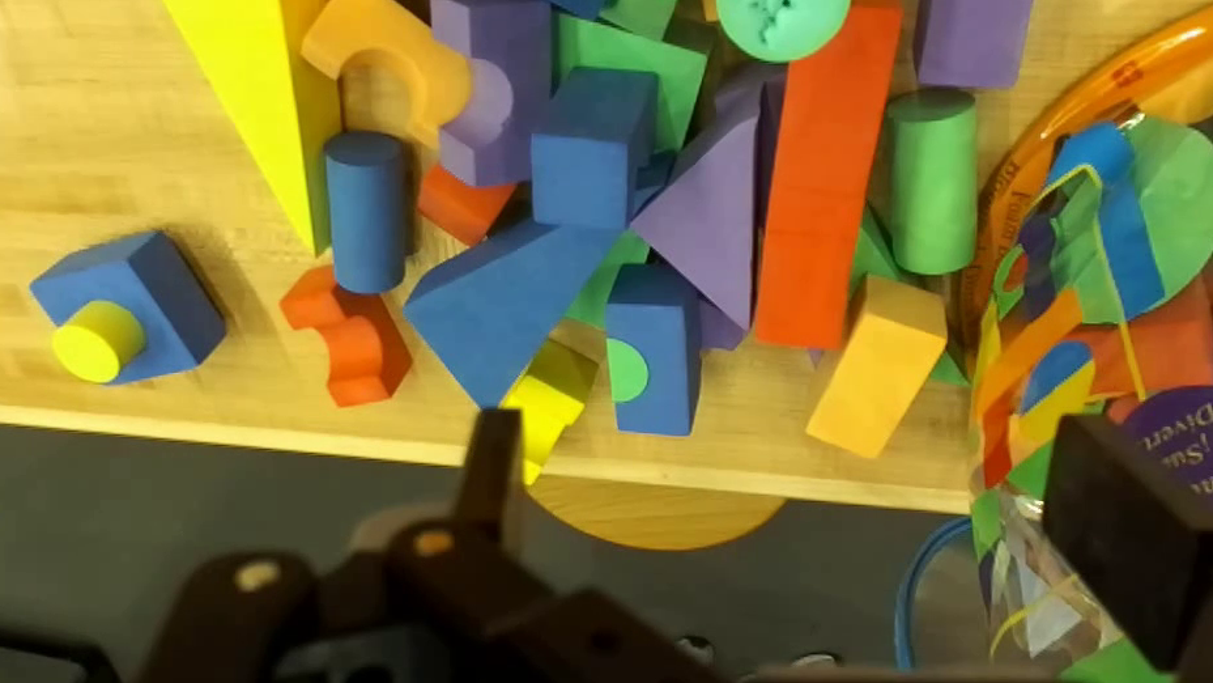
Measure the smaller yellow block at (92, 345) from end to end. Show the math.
True size ≈ 4.9 cm
Edges: (68, 370), (127, 311)
Size in the image = √((127 - 68)² + (370 - 311)²) = 83 px
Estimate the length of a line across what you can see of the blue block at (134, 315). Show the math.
True size ≈ 8.4 cm
Edges: (89, 247), (172, 372)
Size in the image = √((172 - 89)² + (372 - 247)²) = 150 px
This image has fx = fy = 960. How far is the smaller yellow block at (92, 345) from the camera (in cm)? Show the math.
Distance from the camera = focal length × true size / size in the image = 960 × 4.9 / 83 = 56.7 cm
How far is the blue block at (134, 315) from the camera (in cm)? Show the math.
Distance from the camera = focal length × true size / size in the image = 960 × 8.4 / 150 = 53.8 cm
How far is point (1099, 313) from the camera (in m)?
0.387
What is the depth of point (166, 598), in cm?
252.1
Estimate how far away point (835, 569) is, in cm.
201.4
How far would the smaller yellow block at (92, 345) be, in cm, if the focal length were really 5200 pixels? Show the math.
Distance from the camera = focal length × true size / size in the image = 5200 × 4.9 / 83 = 307.0 cm
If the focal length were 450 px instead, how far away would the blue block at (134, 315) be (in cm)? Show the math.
Distance from the camera = focal length × true size / size in the image = 450 × 8.4 / 150 = 25.2 cm
